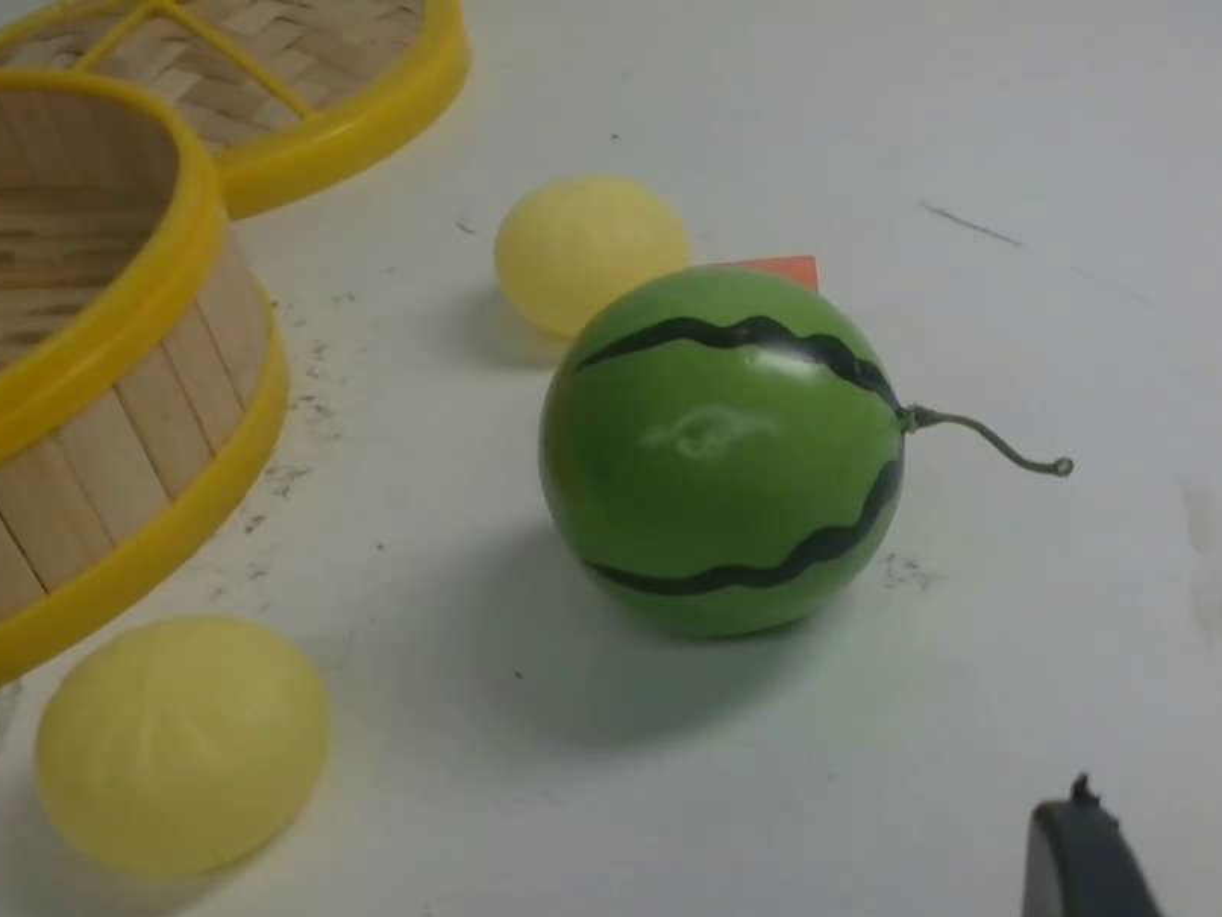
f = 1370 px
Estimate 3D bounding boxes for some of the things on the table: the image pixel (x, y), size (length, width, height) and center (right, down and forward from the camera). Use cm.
1. yellow ball: [182, 746], [5.2, 3.9, 3.7], [-8.0, 5.9, 27.1] cm

